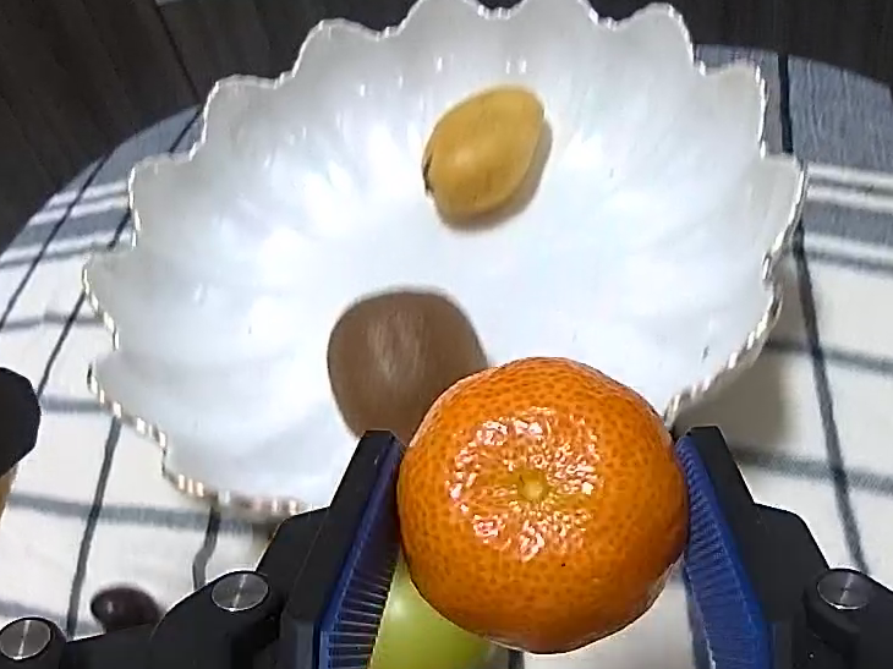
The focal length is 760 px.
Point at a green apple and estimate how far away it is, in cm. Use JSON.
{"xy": [421, 658], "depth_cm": 18.7}
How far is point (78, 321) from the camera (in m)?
0.349
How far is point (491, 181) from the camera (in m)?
0.329
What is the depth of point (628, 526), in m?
0.098
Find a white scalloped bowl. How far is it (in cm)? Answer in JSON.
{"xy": [646, 243], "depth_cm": 31.8}
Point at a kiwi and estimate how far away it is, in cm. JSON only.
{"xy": [394, 349], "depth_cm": 24.2}
